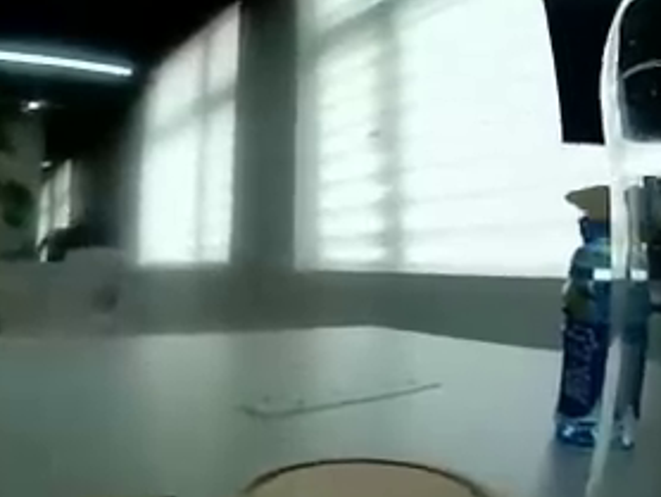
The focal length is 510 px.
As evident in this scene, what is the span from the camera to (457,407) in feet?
1.825

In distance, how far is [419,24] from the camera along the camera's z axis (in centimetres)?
195.3

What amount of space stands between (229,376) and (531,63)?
4.837 feet

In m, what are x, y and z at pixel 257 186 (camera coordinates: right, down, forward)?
(-0.394, -0.344, 2.746)

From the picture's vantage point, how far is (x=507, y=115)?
1638 mm

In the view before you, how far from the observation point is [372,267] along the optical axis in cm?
205.7

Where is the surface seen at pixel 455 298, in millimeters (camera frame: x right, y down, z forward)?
(446, 170, 1744)

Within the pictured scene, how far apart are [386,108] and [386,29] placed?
380 mm

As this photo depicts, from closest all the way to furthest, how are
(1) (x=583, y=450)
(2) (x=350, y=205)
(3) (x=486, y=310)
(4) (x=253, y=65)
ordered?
(1) (x=583, y=450) → (3) (x=486, y=310) → (2) (x=350, y=205) → (4) (x=253, y=65)

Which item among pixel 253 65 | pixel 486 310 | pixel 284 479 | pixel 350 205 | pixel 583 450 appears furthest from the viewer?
pixel 253 65

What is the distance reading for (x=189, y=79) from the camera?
140.61 inches

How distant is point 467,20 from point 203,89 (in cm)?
216.5

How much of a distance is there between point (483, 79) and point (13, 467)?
5.938 ft

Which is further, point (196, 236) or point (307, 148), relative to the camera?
point (196, 236)

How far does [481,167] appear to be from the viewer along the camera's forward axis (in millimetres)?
1707

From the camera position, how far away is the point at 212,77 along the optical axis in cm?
327.6

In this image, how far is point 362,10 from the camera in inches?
87.30

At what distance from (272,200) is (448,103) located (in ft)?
3.736

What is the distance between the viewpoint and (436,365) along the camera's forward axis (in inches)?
32.72

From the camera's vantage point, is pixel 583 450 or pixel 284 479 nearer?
pixel 284 479

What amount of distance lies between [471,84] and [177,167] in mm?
2418

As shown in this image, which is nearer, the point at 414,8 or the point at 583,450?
the point at 583,450

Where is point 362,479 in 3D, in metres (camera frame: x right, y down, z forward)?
(0.025, 0.151, 0.308)
